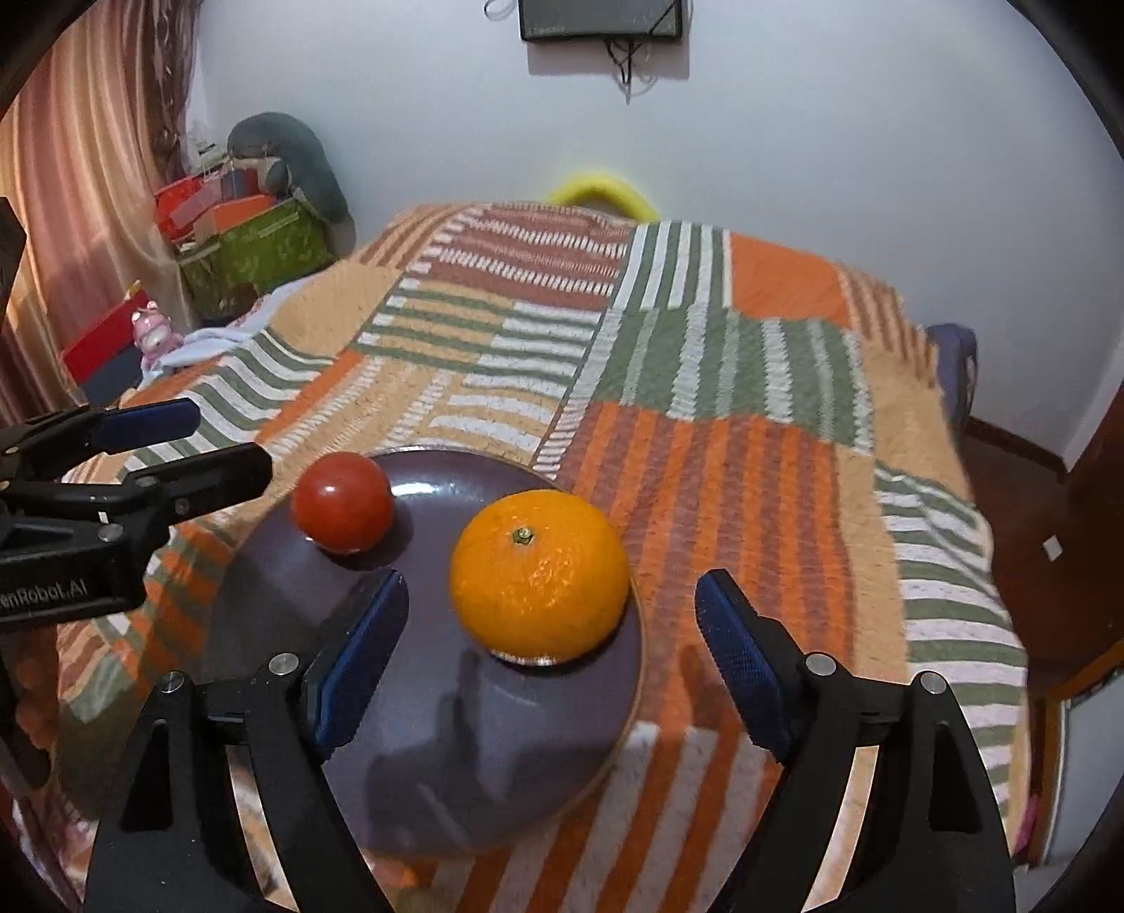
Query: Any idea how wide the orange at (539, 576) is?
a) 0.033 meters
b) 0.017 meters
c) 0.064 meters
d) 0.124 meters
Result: c)
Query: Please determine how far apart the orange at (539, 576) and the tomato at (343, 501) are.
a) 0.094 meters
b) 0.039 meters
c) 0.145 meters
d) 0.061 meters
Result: a)
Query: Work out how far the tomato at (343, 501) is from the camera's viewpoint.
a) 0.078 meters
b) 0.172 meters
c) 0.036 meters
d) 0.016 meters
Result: b)
